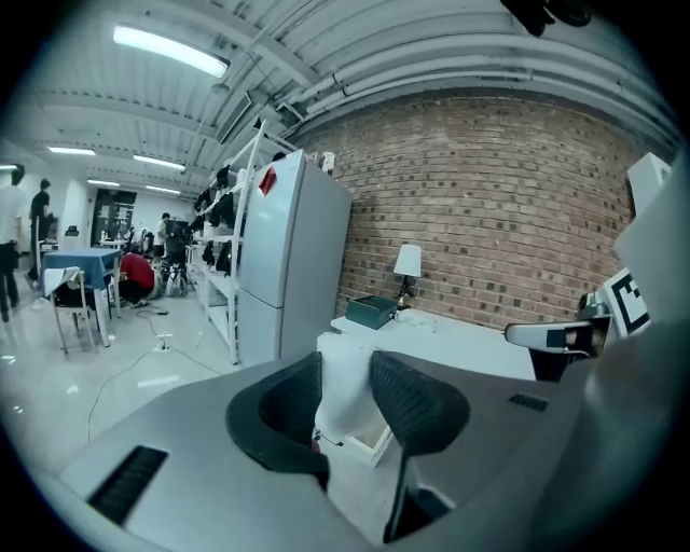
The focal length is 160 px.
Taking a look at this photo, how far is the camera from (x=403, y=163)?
1076 mm

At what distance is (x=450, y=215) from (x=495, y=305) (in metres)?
0.628

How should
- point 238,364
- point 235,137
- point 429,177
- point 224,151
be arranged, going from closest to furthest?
point 429,177 → point 238,364 → point 235,137 → point 224,151

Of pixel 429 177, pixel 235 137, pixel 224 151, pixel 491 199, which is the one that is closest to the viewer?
pixel 491 199

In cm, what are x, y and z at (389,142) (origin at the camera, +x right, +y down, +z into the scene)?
(37.5, -111.3, 113.7)

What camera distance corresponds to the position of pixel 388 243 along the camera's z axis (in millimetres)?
1147

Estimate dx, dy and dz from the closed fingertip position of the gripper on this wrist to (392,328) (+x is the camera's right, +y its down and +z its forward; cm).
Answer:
(18.7, 17.2, 52.7)

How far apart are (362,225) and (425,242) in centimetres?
50.2

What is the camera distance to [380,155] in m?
1.188

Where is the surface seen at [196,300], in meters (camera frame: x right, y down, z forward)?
(-2.485, 0.445, 2.146)

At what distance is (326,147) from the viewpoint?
153.8cm

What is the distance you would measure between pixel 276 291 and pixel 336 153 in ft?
4.911

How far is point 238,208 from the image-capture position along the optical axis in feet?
3.362

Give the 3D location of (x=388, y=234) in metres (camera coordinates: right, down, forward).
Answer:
(0.315, -0.287, 1.148)

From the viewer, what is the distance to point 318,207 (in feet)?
3.117

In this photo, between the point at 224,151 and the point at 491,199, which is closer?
the point at 491,199

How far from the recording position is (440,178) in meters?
0.935

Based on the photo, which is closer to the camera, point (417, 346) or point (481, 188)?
point (417, 346)

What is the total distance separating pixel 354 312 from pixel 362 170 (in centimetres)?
123.3

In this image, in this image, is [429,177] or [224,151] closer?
[429,177]

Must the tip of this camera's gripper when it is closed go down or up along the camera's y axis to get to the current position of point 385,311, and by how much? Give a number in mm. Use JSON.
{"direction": "down", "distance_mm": 101}

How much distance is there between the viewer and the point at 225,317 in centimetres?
147.5

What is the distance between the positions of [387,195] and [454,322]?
3.253ft

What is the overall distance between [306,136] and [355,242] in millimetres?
1739

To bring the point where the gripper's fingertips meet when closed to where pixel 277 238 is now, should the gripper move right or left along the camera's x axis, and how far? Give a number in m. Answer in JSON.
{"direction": "left", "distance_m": 0.368}

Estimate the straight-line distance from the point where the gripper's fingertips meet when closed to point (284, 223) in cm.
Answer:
81.7

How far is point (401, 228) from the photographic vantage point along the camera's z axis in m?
1.094
